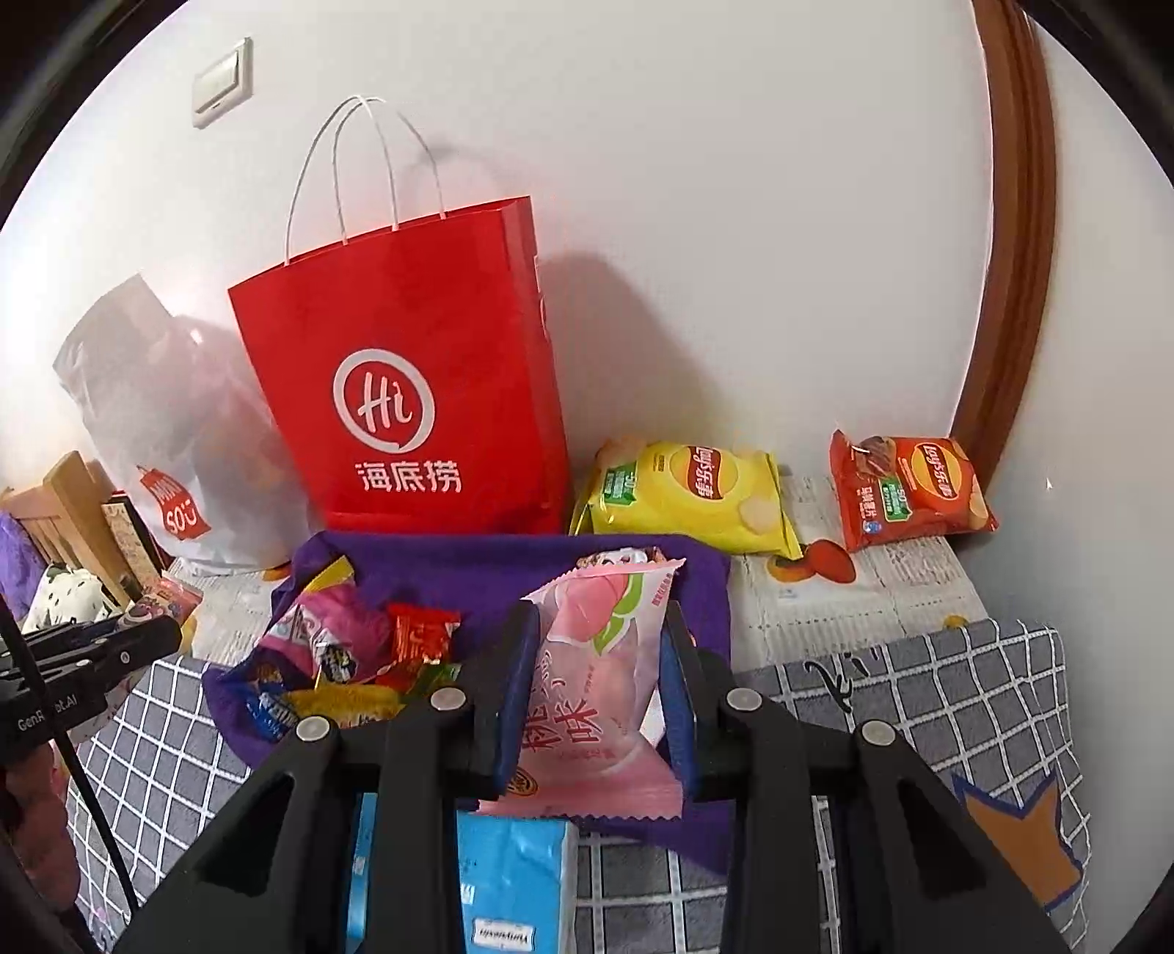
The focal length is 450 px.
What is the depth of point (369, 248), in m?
0.22
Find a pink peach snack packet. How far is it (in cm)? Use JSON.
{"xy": [588, 763], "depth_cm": 9.9}
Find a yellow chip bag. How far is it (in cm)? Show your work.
Location: (711, 494)
Edges: (590, 486), (781, 505)
Apparent size = sqrt((781 - 590)^2 + (505 - 486)^2) = 192 px
Real size: about 16.3 cm
Distance = focal length * real size / apparent size = 450 * 16.3 / 192 = 38.2 cm
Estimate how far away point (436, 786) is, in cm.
5.6
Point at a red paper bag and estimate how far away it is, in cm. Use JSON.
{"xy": [401, 356], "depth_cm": 26.5}
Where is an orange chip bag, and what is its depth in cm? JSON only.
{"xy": [899, 488], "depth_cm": 35.4}
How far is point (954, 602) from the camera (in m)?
0.30
